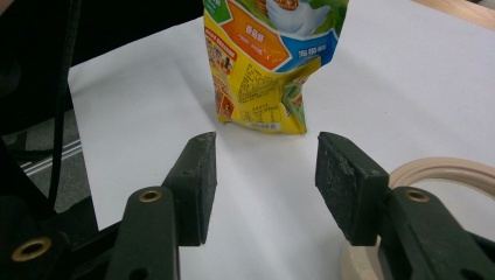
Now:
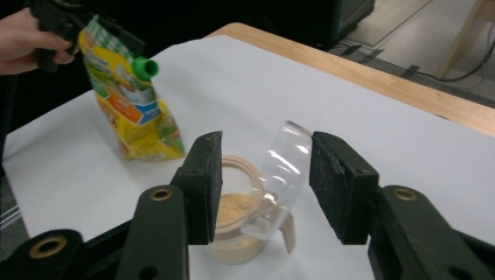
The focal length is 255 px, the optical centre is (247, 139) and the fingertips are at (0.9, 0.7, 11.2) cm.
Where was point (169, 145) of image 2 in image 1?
[291, 113]
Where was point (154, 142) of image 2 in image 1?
[275, 106]
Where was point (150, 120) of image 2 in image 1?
[294, 68]
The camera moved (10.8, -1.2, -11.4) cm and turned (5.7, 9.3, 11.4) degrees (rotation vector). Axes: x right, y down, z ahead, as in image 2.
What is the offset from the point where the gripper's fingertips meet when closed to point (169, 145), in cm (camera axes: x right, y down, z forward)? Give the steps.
Same point in image 1: (291, 113)
Lens distortion: small
Without the rotation = (291, 113) rotated by (-5.7, -9.3, -11.4) degrees = (246, 135)
Disparity in x = 246 - 169 = 77 px
Pixels from centre = 246 - 247 = -1 px
Depth = (focal length × move right - pixels from centre × move ahead) / disparity = (255 × 10.8 - (-1) × (-11.4)) / 77 = (2754 - 11.4) / 77 = 2742.6 / 77 = 35.6 cm
Right of the camera = (x - centre x) × depth / focal length = (169 - 247) × 35.6 / 255 = -10.9 cm
Down from the camera = (y - centre y) × depth / focal length = (145 - 139) × 35.6 / 255 = 0.8 cm
From the fingertips = (right, down, depth) - fingertips = (-10.9, 0.8, 35.6) - (0.9, 0.7, 11.2) = (-11.8, 0.1, 24.4) cm
Between the fingers? no
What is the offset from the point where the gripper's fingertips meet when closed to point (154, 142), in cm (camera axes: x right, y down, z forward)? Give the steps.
Same point in image 1: (275, 106)
Lens distortion: small
Without the rotation = (275, 106) rotated by (-5.7, -9.3, -11.4) degrees = (229, 131)
Disparity in x = 229 - 154 = 75 px
Pixels from centre = 229 - 247 = -18 px
Depth = (focal length × move right - pixels from centre × move ahead) / disparity = (255 × 10.8 - (-18) × (-11.4)) / 75 = (2754 - 205.2) / 75 = 2548.8 / 75 = 34.0 cm
Right of the camera = (x - centre x) × depth / focal length = (154 - 247) × 34.0 / 255 = -12.4 cm
Down from the camera = (y - centre y) × depth / focal length = (142 - 139) × 34.0 / 255 = 0.4 cm
From the fingertips = (right, down, depth) - fingertips = (-12.4, 0.4, 34.0) - (0.9, 0.7, 11.2) = (-13.3, -0.3, 22.8) cm
Between the fingers? no
